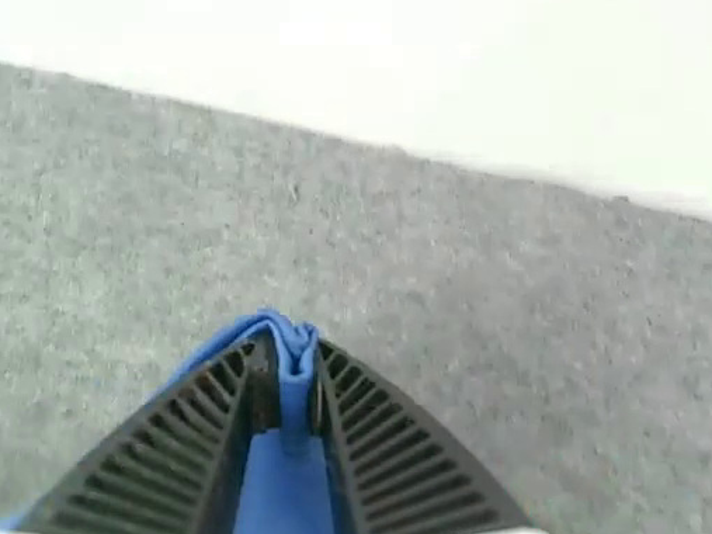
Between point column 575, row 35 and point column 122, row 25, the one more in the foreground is point column 575, row 35.
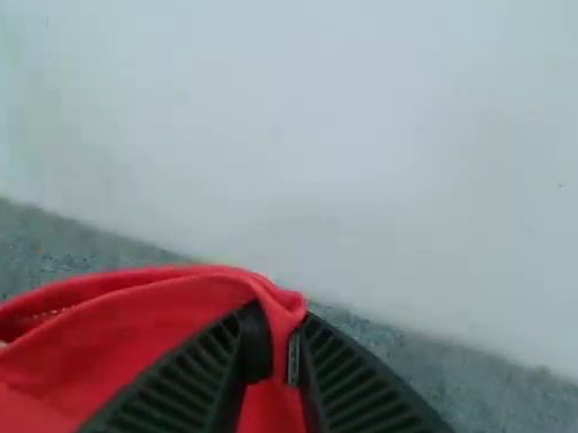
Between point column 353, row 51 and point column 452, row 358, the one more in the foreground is point column 353, row 51.
